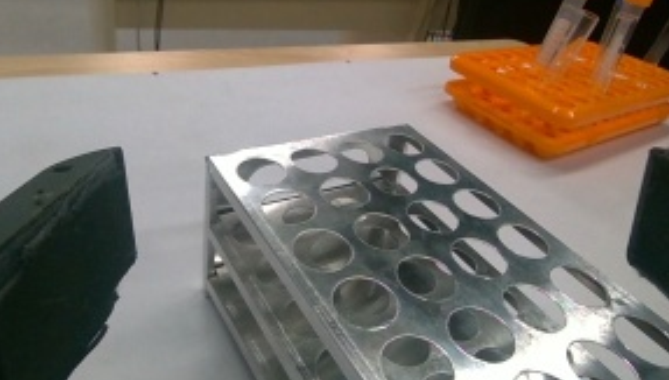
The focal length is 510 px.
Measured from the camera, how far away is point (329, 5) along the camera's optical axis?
1781 mm

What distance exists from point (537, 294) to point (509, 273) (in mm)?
10

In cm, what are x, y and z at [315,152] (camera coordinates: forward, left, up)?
(20.9, 0.8, 1.6)

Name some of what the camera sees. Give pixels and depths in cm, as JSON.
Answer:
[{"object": "empty silver metal rack", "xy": [413, 273], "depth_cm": 16.0}, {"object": "orange rack", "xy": [567, 92], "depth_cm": 41.5}]

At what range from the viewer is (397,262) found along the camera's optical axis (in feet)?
0.533

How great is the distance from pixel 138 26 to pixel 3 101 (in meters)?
1.306

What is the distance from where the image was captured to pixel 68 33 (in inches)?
90.87

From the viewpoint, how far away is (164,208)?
11.02 inches

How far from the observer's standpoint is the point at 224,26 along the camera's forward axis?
1.647 m

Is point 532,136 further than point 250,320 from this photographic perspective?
Yes

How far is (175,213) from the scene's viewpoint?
27.8 cm

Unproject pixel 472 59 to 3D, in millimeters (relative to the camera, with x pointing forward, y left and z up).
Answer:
(449, -123, 117)

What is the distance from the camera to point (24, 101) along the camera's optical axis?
1.147ft

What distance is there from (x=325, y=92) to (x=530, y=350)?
13.59 inches

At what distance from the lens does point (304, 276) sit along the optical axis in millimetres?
151

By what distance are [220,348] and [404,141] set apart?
12.2 cm

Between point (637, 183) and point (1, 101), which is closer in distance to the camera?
point (1, 101)

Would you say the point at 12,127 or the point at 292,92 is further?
the point at 292,92
